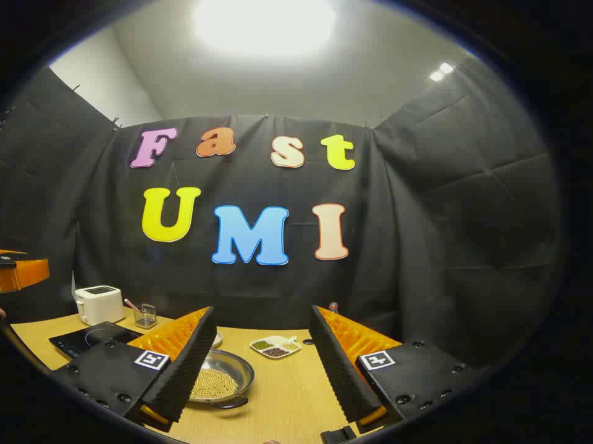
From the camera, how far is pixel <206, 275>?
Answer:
81.0 cm, roughly.
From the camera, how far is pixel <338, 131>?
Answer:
116.2 cm, roughly.
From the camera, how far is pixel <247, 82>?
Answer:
169.3 cm, roughly.
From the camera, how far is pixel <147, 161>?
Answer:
87.4 cm, roughly.
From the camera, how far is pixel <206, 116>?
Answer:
104.7 cm, roughly.
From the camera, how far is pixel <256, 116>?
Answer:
110.0 cm, roughly.
